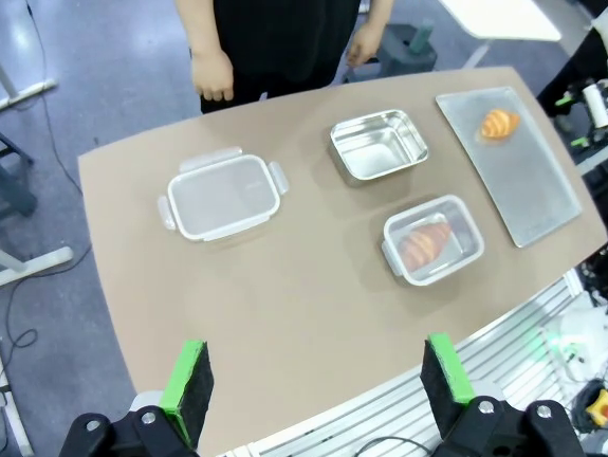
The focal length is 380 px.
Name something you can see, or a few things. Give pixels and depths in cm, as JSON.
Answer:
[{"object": "bread", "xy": [497, 124], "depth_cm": 82.7}, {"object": "lidded steel container", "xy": [433, 240], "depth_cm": 68.0}]

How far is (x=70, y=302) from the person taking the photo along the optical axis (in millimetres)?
1334

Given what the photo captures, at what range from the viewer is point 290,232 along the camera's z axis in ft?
2.235

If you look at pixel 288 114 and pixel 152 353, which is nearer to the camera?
pixel 152 353

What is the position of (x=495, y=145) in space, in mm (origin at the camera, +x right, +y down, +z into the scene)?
(471, -209, 854)

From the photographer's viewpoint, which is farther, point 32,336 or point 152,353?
point 32,336

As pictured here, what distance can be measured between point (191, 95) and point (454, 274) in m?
1.535

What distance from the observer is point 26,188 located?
1.382 m

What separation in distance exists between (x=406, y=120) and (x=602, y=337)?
2.420 ft

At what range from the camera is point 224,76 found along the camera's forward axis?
2.288ft

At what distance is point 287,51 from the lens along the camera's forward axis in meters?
0.744

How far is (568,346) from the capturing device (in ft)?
2.672

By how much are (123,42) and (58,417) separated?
1881 mm

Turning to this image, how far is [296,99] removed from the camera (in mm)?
782

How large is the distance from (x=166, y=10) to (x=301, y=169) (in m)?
1.893

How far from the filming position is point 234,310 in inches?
24.30

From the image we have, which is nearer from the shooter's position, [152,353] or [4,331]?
[152,353]

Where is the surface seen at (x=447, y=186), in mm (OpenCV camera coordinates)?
(307, -91, 780)
